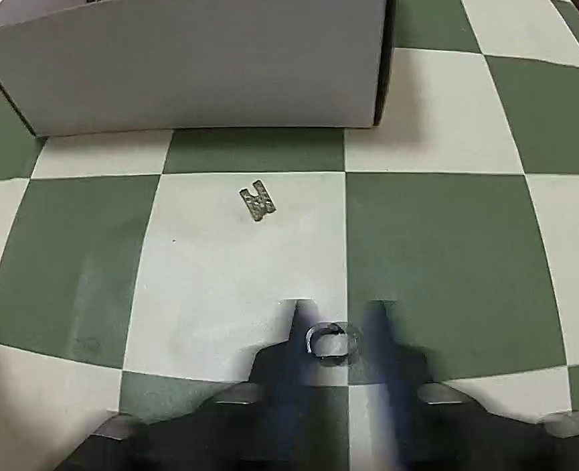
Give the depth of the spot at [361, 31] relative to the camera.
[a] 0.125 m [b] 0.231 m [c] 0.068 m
[a]

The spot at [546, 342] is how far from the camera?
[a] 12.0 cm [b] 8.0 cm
[a]

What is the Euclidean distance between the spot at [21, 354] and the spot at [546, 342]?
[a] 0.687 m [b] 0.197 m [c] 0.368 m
[b]

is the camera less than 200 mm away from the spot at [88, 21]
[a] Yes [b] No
[a]

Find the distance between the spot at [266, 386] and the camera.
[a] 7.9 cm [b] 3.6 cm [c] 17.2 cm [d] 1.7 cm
[a]

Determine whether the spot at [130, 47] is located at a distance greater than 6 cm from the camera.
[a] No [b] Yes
[b]

